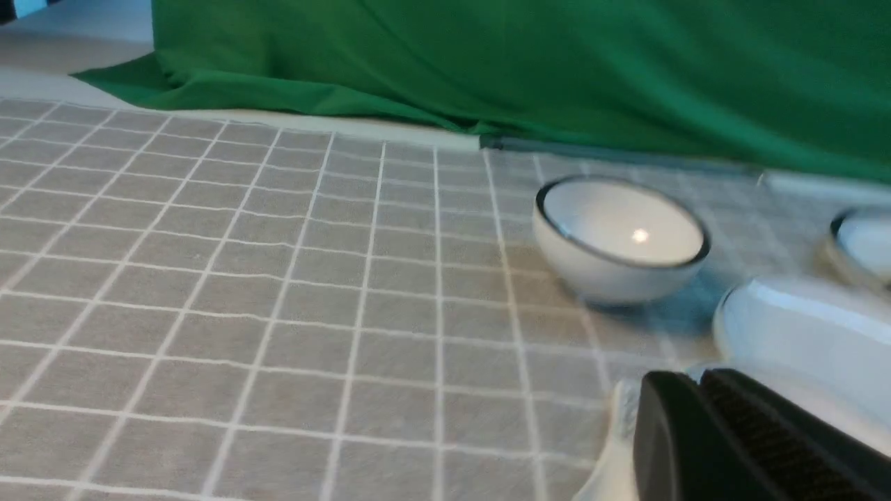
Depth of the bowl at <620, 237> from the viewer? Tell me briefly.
From the lens, the bowl at <620, 237> is about 16.8 inches away.

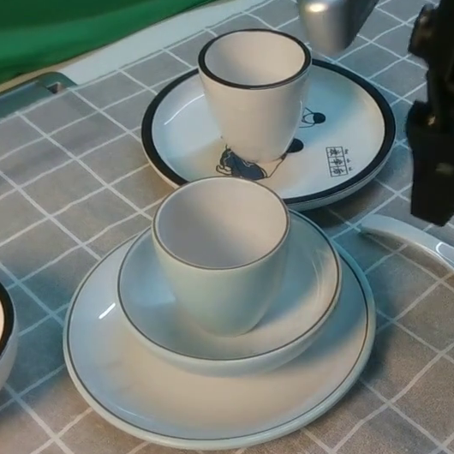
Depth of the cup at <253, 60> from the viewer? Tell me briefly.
From the lens, the cup at <253, 60> is about 21.7 inches away.

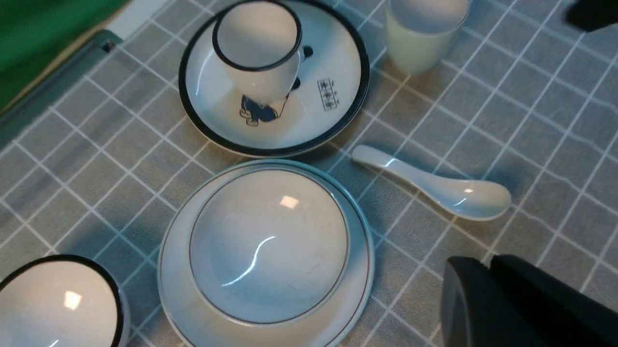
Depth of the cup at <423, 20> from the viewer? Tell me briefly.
From the lens, the cup at <423, 20> is about 16.6 inches away.

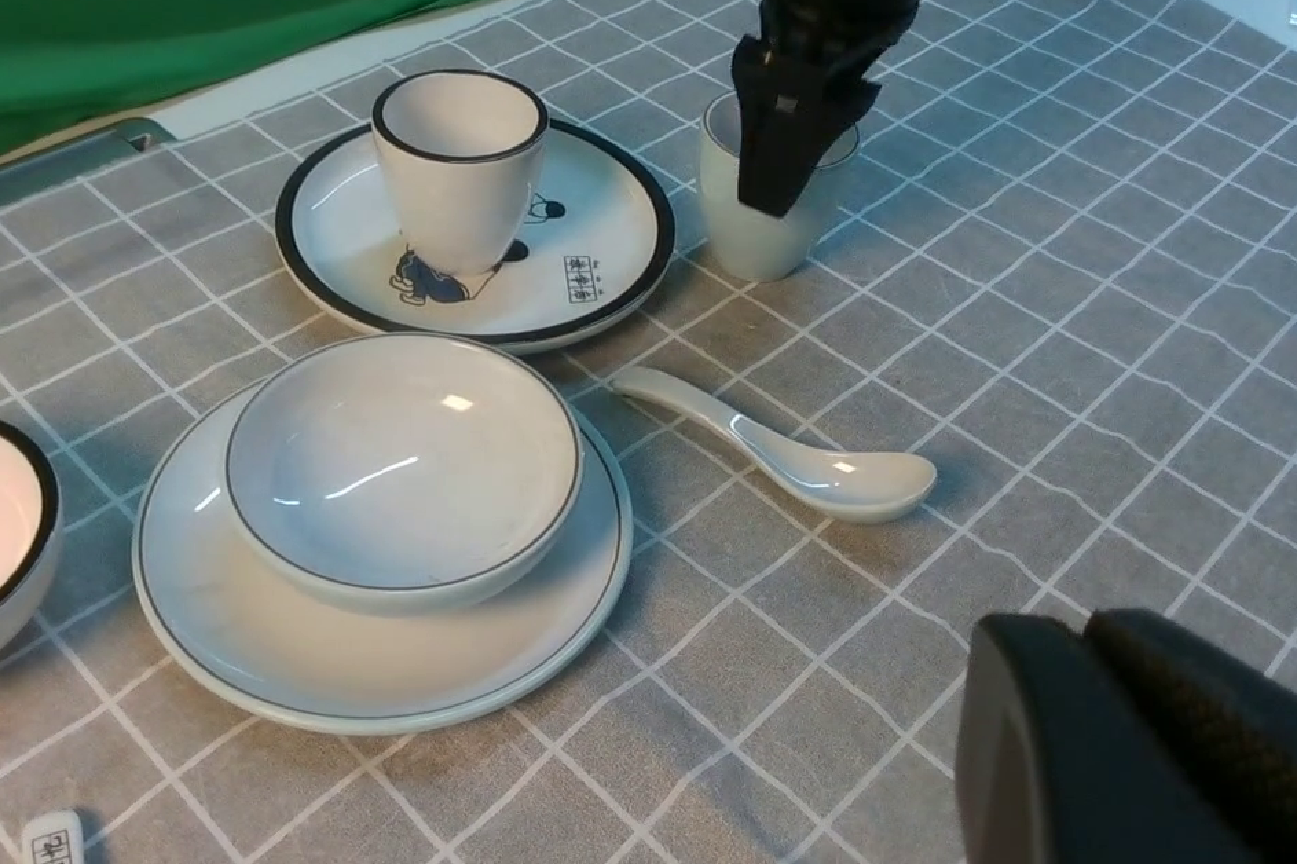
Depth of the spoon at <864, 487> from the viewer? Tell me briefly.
From the lens, the spoon at <864, 487> is about 19.6 inches away.

